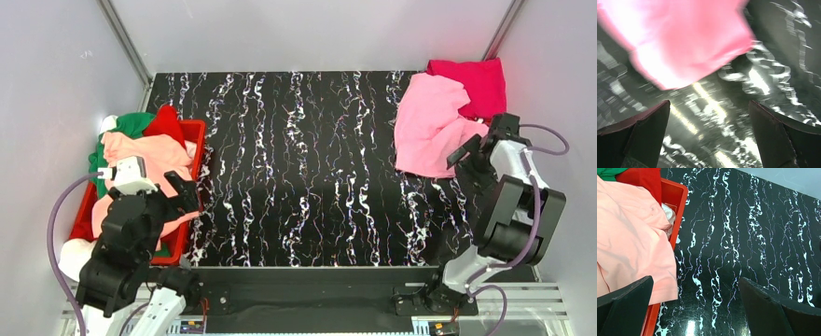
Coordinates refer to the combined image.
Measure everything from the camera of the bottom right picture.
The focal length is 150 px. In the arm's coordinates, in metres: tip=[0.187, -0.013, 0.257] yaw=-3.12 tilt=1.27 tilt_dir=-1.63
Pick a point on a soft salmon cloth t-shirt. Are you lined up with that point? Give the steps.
Soft salmon cloth t-shirt: pixel (620, 240)
Spot straight below the gripper: (671, 306)
Offset right in the picture: about -0.114 m
Offset up in the picture: about 0.102 m
Picture right, in the arm's axes = (cos(yaw), sin(yaw)) = (cos(-3.12), sin(-3.12)) = (-1.000, -0.022)
Picture up, in the arm's axes = (-sin(yaw), cos(yaw)) = (0.022, -1.000)
Move = offset right * picture right + offset up * picture up = -0.114 * (-1.000, -0.022) + 0.102 * (0.022, -1.000) = (0.116, -0.099) m
Goal = tip + move = (0.187, -0.013) + (0.116, -0.099) = (0.303, -0.112) m
Distance to move = sqrt(0.116^2 + (-0.099)^2) = 0.153 m
Lined up (within 0.02 m)? 0.153 >= 0.02, so no
